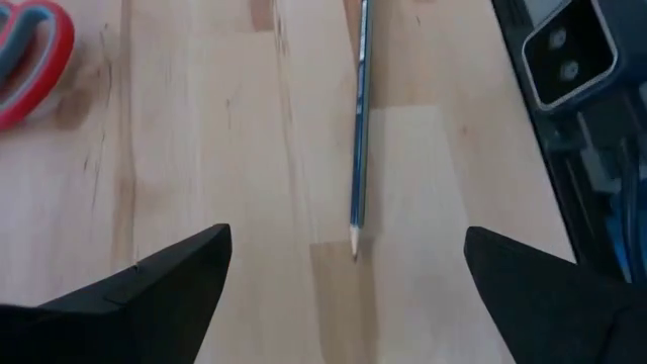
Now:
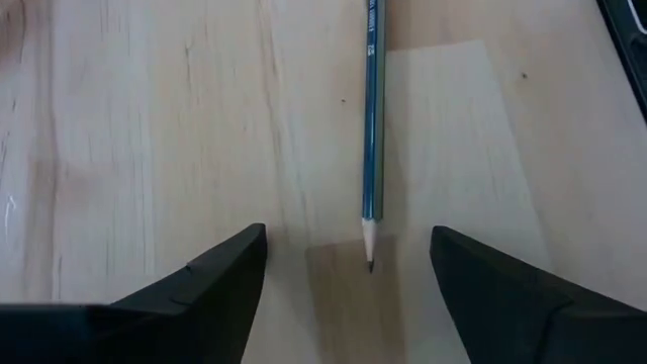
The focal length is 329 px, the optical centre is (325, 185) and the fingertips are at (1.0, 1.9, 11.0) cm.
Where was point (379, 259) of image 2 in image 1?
[361, 254]
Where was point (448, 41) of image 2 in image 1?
[413, 103]
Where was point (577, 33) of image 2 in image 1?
[502, 102]
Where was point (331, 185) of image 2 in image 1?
[328, 201]
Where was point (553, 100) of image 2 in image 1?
[483, 148]
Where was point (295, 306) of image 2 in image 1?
[301, 286]
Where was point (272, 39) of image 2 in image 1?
[289, 97]
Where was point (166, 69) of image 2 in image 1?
[213, 115]
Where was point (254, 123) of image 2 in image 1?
[275, 157]
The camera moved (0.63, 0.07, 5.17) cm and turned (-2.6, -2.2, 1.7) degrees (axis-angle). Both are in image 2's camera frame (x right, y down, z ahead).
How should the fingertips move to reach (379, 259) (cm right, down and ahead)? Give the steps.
Same point in image 1: (361, 254)
Lens distortion: small
Corrected for the turn = (361, 254) rotated by (2.6, 2.2, -1.7) degrees = (375, 238)
Shift in y = 238 - 259 = -21 px
Pixels from centre = 238 - 185 = 53 px
Depth = (focal length × move down - pixels from centre × move ahead) / shift = (329 × 0.07 - 53 × 5.17) / (-21) = (23.03 - 274.01) / (-21) = -250.98 / (-21) = 12.0 cm
Right of the camera = (x - centre x) × depth / focal length = (379 - 325) × 12.0 / 329 = 2.0 cm
Down from the camera = (y - centre y) × depth / focal length = (259 - 185) × 12.0 / 329 = 2.7 cm
From the fingertips = (right, down, depth) - fingertips = (2.0, 2.7, 12.0) - (1.0, 1.9, 11.0) = (1.0, 0.8, 1.0) cm
Is that point where the fingertips would close? maybe
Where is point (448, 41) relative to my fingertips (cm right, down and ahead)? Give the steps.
Same point in image 1: (413, 103)
Lens distortion: small
Corrected for the turn = (413, 103) rotated by (2.6, 2.2, -1.7) degrees = (425, 83)
Shift in y = 83 - 41 = 42 px
Pixels from centre = 83 - 185 = -102 px
Depth = (focal length × move down - pixels from centre × move ahead) / shift = (329 × 0.07 - (-102) × 5.17) / 42 = (23.03 - (-527.34)) / 42 = 550.37 / 42 = 13.1 cm
Right of the camera = (x - centre x) × depth / focal length = (448 - 325) × 13.1 / 329 = 4.9 cm
Down from the camera = (y - centre y) × depth / focal length = (41 - 185) × 13.1 / 329 = -5.7 cm
From the fingertips = (right, down, depth) - fingertips = (4.9, -5.7, 13.1) - (1.0, 1.9, 11.0) = (3.9, -7.6, 2.1) cm
Is that point where the fingertips would close? no
